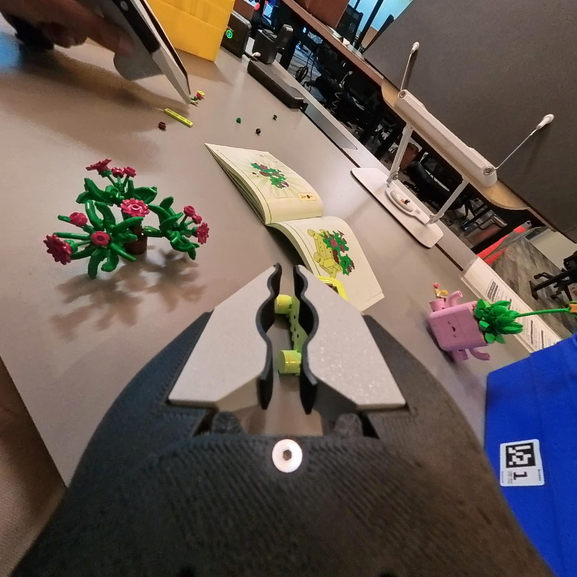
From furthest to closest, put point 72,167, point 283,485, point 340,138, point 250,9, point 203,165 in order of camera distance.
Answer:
point 250,9, point 340,138, point 203,165, point 72,167, point 283,485

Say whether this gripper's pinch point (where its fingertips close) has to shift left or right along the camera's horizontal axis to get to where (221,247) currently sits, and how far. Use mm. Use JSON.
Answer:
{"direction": "left", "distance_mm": 60}

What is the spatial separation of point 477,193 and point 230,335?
2.19 metres

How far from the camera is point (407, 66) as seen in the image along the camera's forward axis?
39.4cm

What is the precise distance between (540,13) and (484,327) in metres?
0.45

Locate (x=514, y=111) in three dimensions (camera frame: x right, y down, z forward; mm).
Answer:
(315, -247, 338)

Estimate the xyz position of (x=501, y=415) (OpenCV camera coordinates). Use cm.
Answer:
(21.3, 12.7, 24.3)

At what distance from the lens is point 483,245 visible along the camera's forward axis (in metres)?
1.69

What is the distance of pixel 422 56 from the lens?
0.40 meters

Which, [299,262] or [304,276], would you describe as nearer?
[304,276]

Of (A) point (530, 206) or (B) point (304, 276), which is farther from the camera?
(A) point (530, 206)

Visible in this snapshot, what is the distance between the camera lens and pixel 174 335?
0.15 meters

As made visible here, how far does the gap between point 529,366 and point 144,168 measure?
44.4cm

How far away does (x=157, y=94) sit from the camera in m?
0.31

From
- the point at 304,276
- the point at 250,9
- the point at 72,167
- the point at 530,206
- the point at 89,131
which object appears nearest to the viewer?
the point at 304,276

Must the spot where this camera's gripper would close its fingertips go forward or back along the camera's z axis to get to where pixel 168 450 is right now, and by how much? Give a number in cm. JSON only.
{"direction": "back", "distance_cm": 10.2}

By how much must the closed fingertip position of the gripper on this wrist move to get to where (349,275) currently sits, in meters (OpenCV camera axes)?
(0.068, 0.000, 0.117)

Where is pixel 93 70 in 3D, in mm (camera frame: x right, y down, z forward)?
(-217, -243, 270)

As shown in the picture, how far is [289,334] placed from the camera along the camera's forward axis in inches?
7.80

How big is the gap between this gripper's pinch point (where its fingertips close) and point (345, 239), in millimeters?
158

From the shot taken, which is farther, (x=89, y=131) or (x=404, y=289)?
(x=404, y=289)

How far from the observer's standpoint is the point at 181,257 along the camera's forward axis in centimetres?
19.0

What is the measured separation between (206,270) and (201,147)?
0.18m

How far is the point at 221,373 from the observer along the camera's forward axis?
0.234 feet

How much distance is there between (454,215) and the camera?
11.518ft

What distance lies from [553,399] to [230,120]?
500mm

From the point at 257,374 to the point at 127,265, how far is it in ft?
0.47
